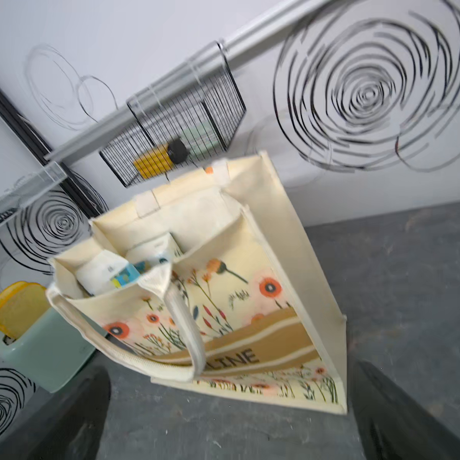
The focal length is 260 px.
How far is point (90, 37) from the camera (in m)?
0.572
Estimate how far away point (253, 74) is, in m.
0.518
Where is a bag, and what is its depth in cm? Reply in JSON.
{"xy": [230, 323], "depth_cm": 28.7}
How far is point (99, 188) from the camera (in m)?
0.897
